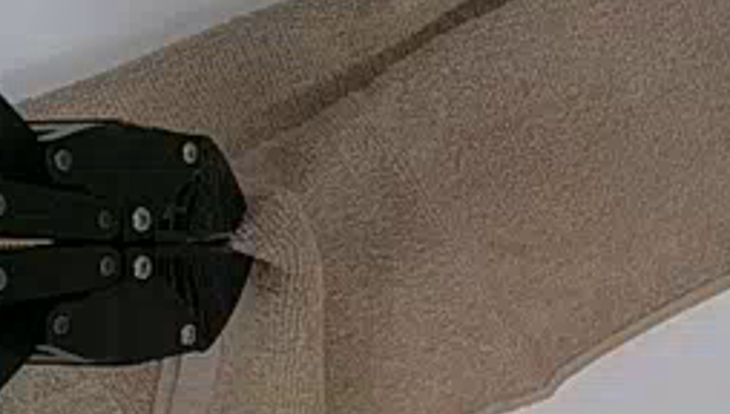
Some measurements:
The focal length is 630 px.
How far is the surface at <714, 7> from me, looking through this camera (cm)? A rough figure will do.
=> The surface at <714, 7> sits about 25 cm away.
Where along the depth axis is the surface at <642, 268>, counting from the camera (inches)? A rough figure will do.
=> That's 11 in.
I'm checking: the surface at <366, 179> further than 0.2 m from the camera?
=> Yes
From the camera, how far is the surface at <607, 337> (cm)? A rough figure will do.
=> 29 cm, roughly.
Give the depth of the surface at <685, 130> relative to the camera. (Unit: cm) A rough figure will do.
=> Roughly 26 cm from the viewpoint.
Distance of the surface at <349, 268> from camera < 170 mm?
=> No
